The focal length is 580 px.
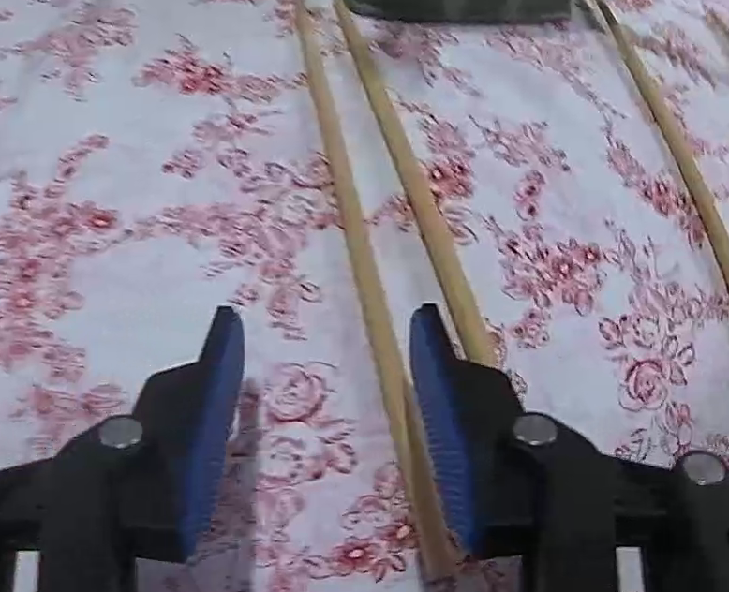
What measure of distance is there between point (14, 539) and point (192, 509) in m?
0.028

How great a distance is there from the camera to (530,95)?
234mm

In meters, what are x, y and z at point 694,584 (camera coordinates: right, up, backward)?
(0.042, -0.039, -0.059)

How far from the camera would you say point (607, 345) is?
0.565 ft

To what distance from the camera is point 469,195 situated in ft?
0.650

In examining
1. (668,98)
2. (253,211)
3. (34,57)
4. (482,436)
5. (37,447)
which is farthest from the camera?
(668,98)

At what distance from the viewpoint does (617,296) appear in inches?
7.19

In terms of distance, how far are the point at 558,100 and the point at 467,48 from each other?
0.051 m

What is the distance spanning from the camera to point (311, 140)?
0.201 metres

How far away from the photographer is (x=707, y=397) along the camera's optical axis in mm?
166

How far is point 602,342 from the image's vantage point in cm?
17.3

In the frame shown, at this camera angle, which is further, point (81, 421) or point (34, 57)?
point (34, 57)

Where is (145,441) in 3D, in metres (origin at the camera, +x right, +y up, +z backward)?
(-0.032, -0.023, -0.079)

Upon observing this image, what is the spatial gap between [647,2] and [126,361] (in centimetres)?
36.9

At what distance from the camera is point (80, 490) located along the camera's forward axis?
0.222 ft

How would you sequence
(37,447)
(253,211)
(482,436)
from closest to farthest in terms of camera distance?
(482,436)
(37,447)
(253,211)

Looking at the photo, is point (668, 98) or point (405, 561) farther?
point (668, 98)

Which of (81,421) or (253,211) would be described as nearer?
(81,421)

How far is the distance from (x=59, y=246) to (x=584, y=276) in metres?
0.171

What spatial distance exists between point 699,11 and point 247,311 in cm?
37.8

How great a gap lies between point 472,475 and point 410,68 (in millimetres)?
196

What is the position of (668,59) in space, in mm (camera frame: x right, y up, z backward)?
(177, 125, -275)

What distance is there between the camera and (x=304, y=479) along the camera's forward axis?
14.0 cm
